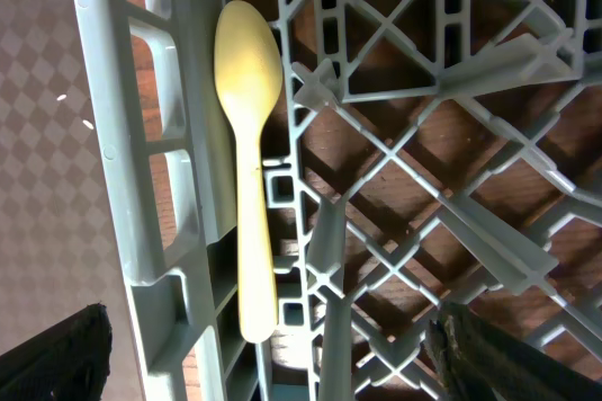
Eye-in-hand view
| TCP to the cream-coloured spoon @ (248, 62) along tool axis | 0.087 m |
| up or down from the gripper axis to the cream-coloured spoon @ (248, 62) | up |
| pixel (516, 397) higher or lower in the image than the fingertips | lower |
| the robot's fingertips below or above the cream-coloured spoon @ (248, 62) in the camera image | below |
